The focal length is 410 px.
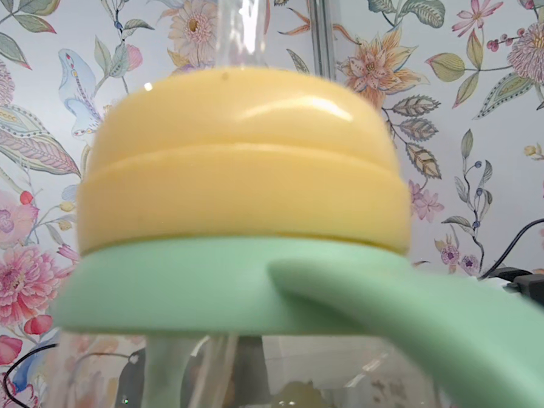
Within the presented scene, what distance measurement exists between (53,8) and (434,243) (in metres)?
0.806

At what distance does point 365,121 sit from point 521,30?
32.92 inches

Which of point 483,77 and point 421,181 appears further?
point 421,181

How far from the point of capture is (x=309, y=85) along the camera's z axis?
65 millimetres

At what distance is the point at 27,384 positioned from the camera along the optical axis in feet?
1.853

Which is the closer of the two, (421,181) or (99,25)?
(99,25)

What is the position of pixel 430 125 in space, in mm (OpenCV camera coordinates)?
(320, -145, 867)

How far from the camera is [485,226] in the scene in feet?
2.563

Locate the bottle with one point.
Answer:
[352, 377]

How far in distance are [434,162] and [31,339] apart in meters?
0.791

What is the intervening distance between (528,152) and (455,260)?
0.221m

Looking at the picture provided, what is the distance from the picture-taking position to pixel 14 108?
612 millimetres

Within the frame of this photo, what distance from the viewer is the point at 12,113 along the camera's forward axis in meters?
0.608

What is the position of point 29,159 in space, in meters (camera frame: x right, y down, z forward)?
(-0.375, -0.063, 0.615)

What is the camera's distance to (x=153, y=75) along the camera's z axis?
0.776 metres

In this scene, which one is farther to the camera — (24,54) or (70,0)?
(70,0)

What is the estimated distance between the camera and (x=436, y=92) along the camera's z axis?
858 millimetres

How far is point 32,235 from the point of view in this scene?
0.602 m
